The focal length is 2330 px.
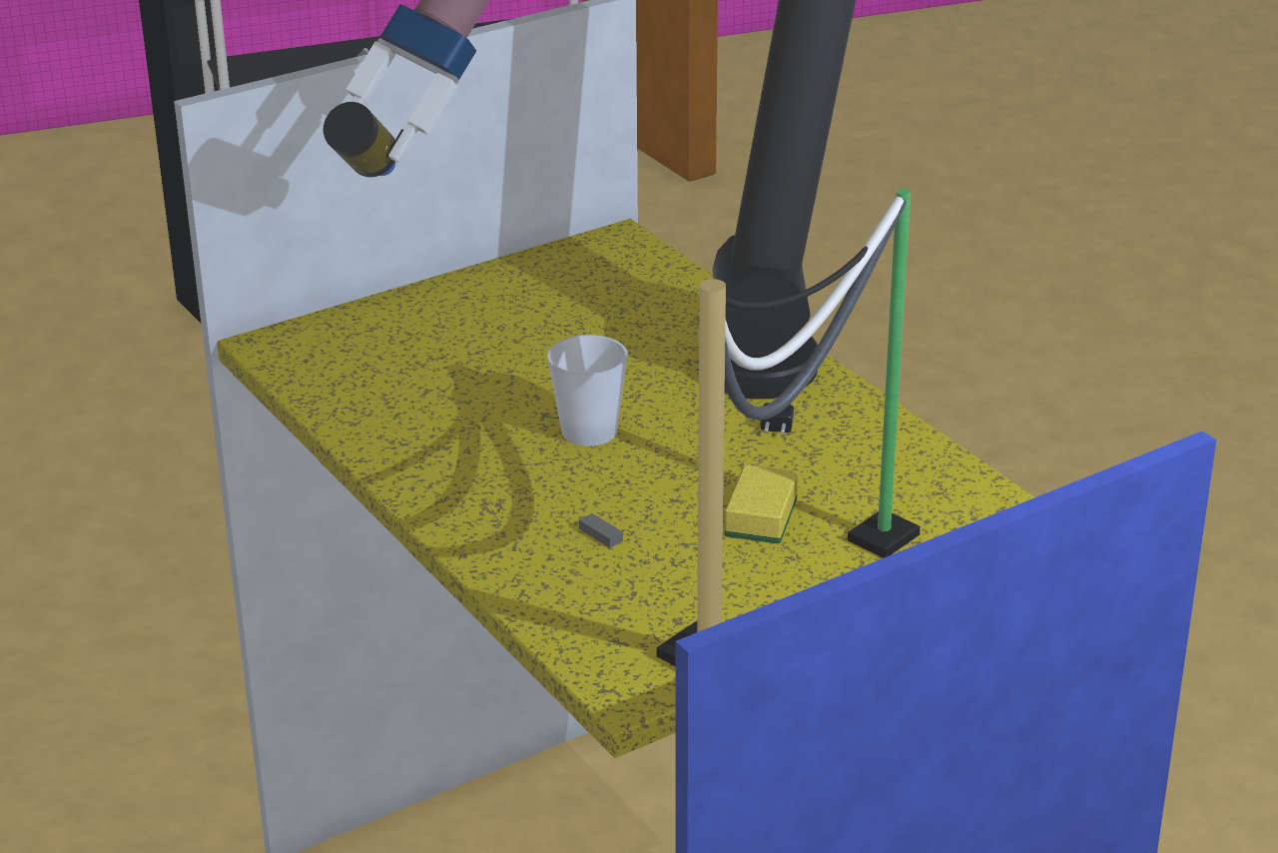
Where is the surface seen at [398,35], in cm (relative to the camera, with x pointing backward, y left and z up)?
(-264.9, 27.3, 44.5)

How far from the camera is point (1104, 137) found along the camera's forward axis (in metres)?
5.420

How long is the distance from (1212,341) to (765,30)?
1.824 meters

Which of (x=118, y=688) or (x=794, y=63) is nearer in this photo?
(x=794, y=63)

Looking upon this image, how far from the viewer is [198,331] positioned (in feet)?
15.309

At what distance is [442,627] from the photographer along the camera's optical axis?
331.5cm

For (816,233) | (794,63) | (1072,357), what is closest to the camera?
(794,63)

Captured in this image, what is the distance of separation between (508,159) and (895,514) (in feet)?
2.618

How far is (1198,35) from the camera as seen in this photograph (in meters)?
5.943

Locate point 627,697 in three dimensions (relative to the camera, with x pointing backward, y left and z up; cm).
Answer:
(-227.9, 1.1, -26.5)

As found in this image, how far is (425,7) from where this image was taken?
8.668 feet

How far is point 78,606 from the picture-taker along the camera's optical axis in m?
3.869

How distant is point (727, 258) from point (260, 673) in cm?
91.7

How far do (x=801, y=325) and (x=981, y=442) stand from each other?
1632mm

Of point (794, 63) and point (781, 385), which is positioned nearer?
point (794, 63)

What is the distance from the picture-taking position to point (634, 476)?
2.618 meters

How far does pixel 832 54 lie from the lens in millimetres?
2568
